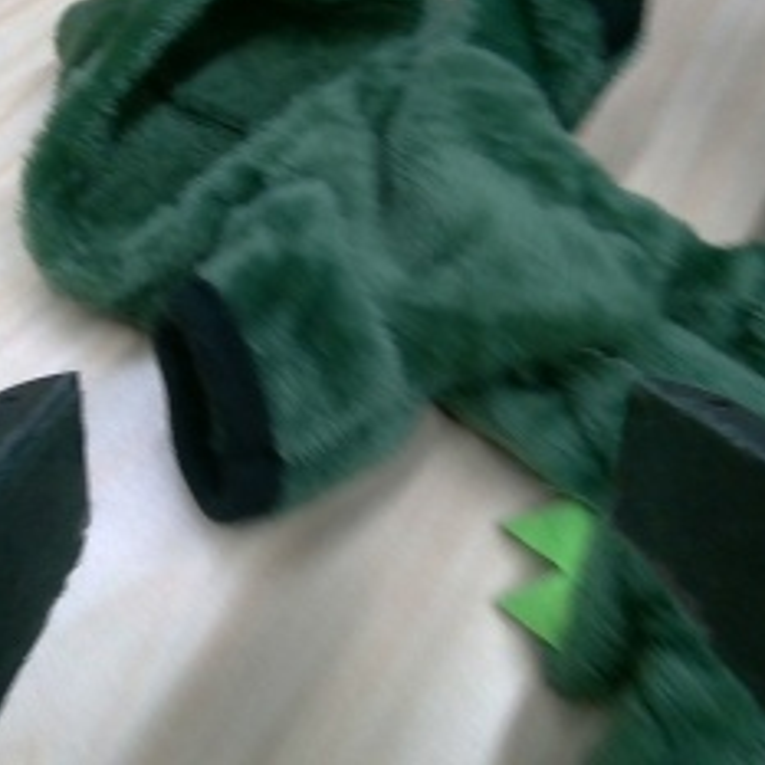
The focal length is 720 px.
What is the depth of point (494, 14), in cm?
17.3
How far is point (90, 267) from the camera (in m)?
0.172
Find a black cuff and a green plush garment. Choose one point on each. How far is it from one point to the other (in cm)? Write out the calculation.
Black cuff: at (218, 412), depth ≈ 13.9 cm
Green plush garment: at (320, 198), depth ≈ 16.1 cm
Offset across the image ≈ 5.1 cm
Depth offset = 16.1 − 13.9 = 2.2 cm
Distance = √(offset across the image² + depth offset²) = √(5.1² + 2.2²) = 5.6 cm
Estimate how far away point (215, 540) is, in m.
0.161
